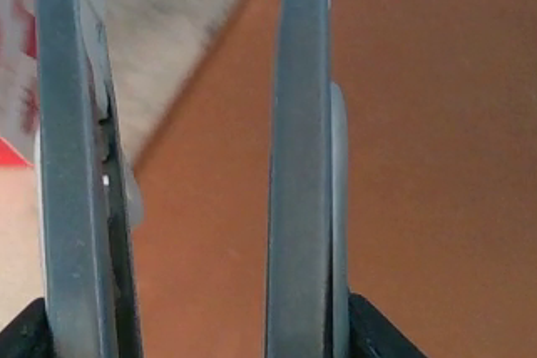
<question>Estimate how much forward motion is left before the fingertips come level with the tray seen at (472,127). Give it in mm. No need to be exact.</question>
<answer>approximately 271 mm</answer>
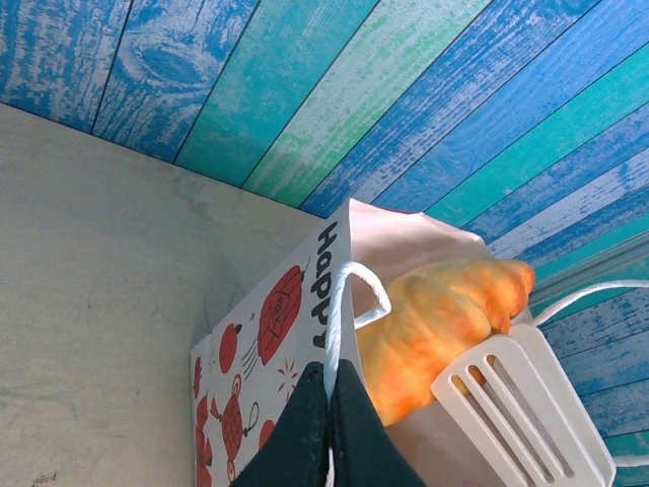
<question>Estimate how much forward motion is left before the fingertips come level with the slotted white tong blade. Give it in mm. No need to be exact.</question>
<answer>approximately 70 mm</answer>
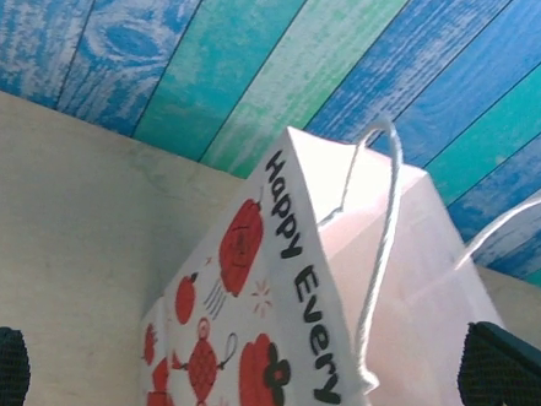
<question>Estimate how much forward motion is left before the fingertips come level with the bag seen at (275,356). Give it in mm. No need to be exact.</question>
<answer>approximately 104 mm</answer>
